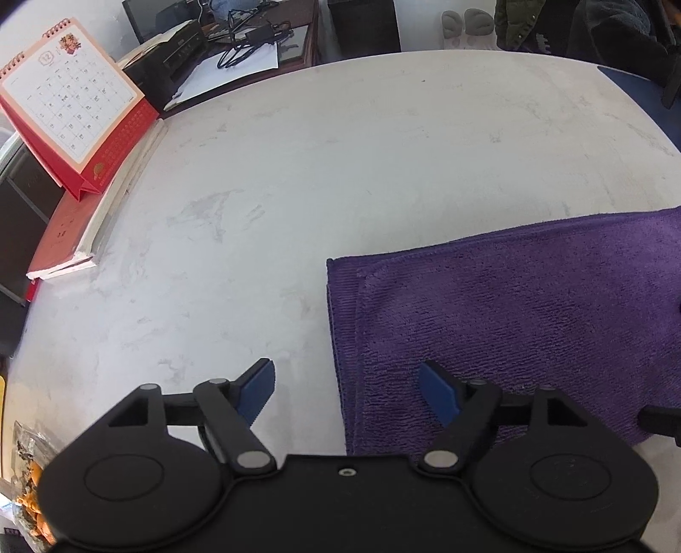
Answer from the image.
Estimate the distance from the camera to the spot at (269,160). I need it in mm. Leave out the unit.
290

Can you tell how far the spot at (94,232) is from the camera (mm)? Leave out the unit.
282

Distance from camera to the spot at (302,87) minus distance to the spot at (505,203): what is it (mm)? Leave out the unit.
144

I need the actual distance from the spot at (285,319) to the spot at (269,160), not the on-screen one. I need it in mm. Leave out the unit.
175

